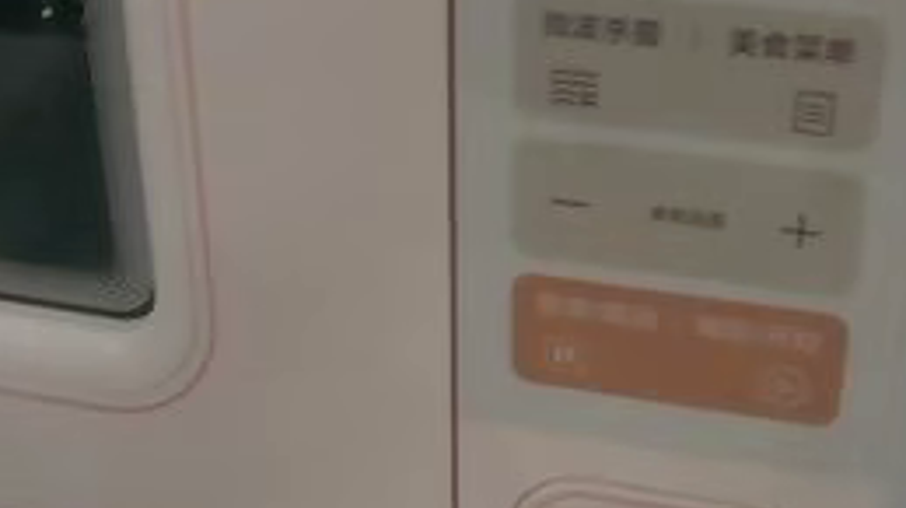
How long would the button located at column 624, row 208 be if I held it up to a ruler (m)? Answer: 0.058 m
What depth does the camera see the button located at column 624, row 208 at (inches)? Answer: 9.2 in
